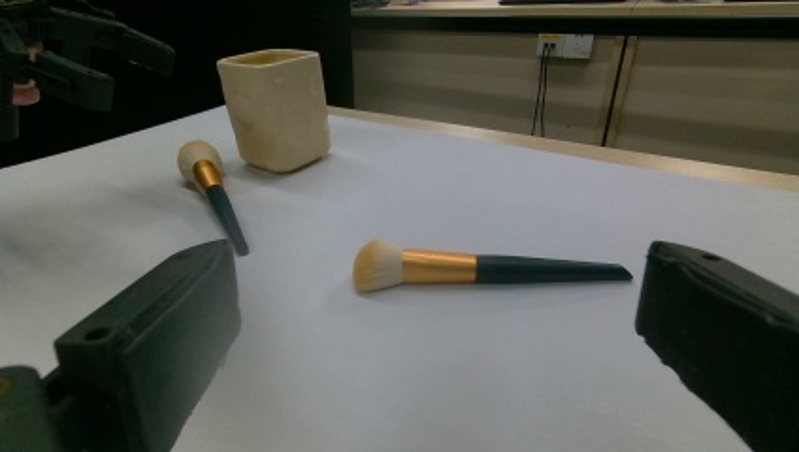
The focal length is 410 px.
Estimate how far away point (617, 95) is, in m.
1.331
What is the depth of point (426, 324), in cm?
22.9
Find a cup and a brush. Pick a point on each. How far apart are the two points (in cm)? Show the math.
Cup: pixel (274, 83), depth ≈ 37.2 cm
Brush: pixel (389, 266), depth ≈ 24.9 cm
Difference in the image plane ≈ 18.8 cm
Depth difference = 37.2 − 24.9 = 12.3 cm
Straight-line distance = √(difference in the image plane² + depth difference²) = √(18.8² + 12.3²) = 22.5 cm
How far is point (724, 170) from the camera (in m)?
0.423
